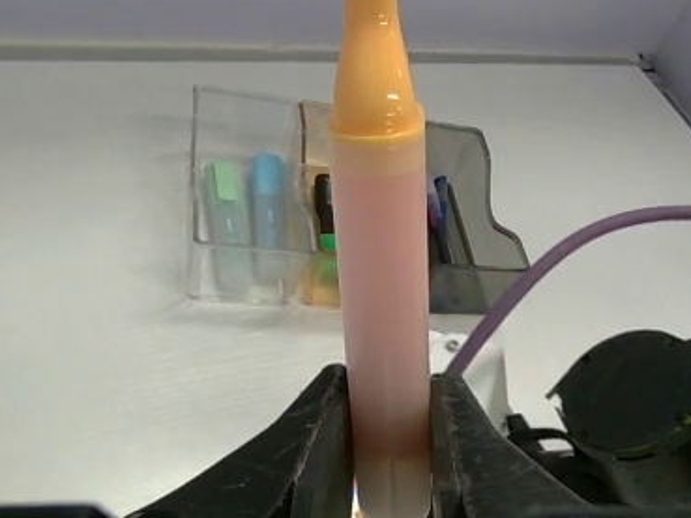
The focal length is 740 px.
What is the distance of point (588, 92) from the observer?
0.85m

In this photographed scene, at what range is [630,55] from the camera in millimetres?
964

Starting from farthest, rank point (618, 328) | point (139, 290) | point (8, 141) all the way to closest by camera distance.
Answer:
point (618, 328)
point (8, 141)
point (139, 290)

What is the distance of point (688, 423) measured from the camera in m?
0.24

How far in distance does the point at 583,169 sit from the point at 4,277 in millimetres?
543

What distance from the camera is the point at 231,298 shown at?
1.725 ft

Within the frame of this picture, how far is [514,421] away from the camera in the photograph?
362 millimetres

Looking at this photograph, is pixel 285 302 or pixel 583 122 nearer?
pixel 285 302

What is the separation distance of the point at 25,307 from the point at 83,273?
43mm

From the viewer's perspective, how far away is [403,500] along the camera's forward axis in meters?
0.13

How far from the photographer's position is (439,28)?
2.654 feet

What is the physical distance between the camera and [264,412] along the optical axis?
478 mm

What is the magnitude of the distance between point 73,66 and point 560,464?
520mm

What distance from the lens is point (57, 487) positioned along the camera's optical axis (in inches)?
16.37

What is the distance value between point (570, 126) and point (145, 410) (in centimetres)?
55.2

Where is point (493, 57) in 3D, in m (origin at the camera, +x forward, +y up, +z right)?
(0.847, 0.233, 0.172)

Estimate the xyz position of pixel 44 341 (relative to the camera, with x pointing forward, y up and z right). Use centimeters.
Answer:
(47.1, -5.2, -18.5)

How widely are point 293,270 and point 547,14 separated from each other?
525 millimetres

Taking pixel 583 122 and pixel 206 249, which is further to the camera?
pixel 583 122

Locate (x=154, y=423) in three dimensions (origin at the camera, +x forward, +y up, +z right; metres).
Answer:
(0.454, -0.101, -0.115)

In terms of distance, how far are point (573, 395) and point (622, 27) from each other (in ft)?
2.53

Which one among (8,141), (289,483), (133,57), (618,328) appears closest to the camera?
(289,483)
